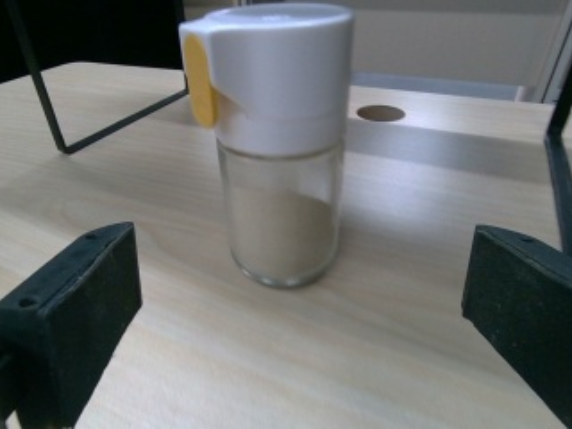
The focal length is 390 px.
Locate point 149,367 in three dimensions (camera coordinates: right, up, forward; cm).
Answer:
(-7.7, -8.6, 21.3)

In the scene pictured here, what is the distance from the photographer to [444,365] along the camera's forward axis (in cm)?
22.0

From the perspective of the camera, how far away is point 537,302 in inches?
3.07

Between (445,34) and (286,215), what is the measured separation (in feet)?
4.040

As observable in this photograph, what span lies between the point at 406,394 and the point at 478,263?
140 millimetres

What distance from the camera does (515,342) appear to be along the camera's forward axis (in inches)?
3.32

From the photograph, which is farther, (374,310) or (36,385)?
(374,310)

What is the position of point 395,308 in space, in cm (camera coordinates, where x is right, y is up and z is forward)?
(7.0, -6.0, 25.4)

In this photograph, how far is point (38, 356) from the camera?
0.059m

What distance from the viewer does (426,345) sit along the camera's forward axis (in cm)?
23.0

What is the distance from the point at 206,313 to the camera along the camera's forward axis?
246 mm

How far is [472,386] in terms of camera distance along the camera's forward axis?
0.685 ft

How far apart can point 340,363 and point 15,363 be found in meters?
0.186

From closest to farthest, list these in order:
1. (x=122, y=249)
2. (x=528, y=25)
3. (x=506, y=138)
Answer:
(x=122, y=249) → (x=506, y=138) → (x=528, y=25)

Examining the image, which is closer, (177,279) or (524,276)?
(524,276)

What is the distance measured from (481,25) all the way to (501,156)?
37.23 inches

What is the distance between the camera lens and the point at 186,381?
0.208m

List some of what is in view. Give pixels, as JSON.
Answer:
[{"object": "fat white plastic cap", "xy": [279, 68]}]
